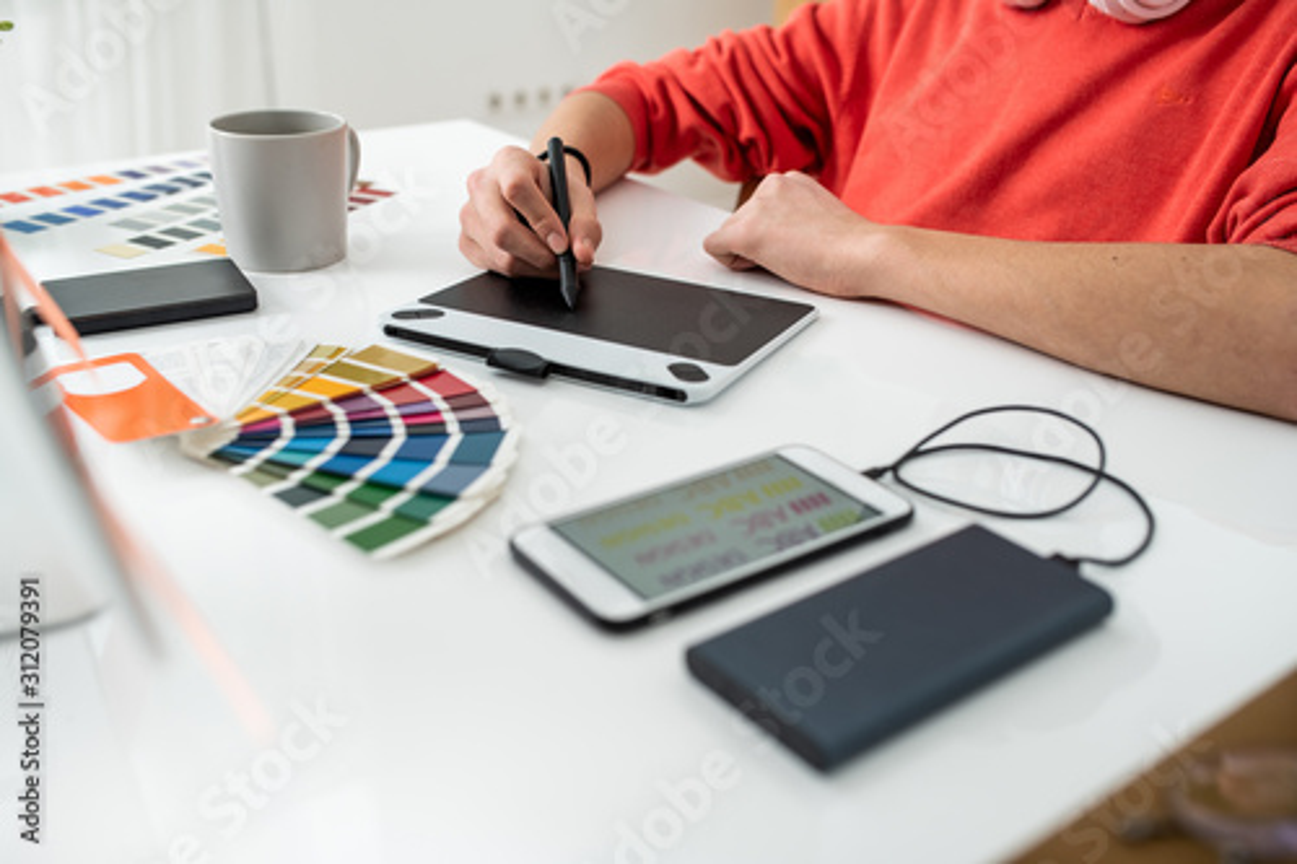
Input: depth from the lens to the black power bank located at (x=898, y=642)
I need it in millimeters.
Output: 674 millimeters
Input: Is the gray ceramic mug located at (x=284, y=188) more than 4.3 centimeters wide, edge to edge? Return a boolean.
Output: true
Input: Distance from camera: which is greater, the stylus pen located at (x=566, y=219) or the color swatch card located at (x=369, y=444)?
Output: the stylus pen
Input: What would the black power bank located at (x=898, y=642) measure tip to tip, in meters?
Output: 0.147 meters
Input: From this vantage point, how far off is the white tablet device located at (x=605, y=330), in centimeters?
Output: 91.1 centimeters
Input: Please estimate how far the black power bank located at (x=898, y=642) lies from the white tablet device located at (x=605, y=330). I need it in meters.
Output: 0.297 meters
